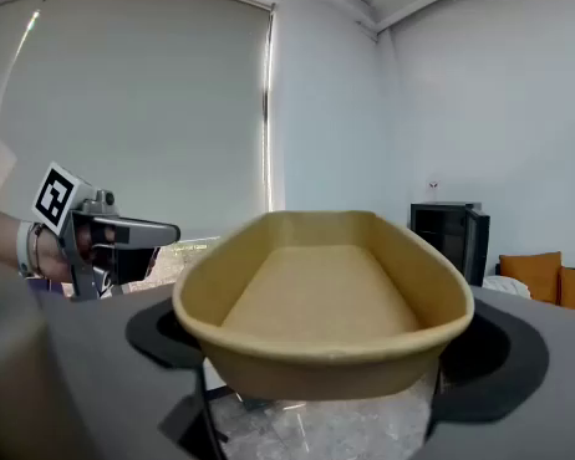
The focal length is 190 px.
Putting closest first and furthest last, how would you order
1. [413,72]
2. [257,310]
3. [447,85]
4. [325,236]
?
[257,310] < [325,236] < [447,85] < [413,72]

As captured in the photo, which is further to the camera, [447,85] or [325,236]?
[447,85]

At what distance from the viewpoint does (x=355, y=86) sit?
42.43 inches

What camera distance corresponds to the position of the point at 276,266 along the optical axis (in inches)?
6.11

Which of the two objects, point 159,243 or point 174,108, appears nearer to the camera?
point 159,243

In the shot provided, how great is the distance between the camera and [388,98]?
1220 millimetres

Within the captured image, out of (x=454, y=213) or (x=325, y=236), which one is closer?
(x=325, y=236)

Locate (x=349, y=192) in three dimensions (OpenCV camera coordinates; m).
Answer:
(0.410, -0.250, 1.190)

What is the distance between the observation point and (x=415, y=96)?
1.045 metres

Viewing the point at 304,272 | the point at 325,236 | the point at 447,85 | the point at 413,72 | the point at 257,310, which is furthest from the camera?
the point at 413,72

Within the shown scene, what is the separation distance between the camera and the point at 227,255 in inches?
4.68

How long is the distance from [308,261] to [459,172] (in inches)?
56.98

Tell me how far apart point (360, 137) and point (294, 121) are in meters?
0.543

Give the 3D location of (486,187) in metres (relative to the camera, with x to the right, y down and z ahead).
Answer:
(1.272, -0.227, 0.780)

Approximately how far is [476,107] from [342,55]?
1.056 meters

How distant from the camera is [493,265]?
0.813 m

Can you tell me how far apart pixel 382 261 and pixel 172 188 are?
3.521ft

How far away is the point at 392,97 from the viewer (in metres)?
1.185

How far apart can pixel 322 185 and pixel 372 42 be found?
1.542 metres

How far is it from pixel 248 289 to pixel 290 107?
1.062 metres

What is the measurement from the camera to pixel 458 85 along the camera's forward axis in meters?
0.722

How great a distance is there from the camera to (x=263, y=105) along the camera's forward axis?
40.41 inches

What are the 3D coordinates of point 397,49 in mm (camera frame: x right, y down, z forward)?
(929, -1620, 1012)
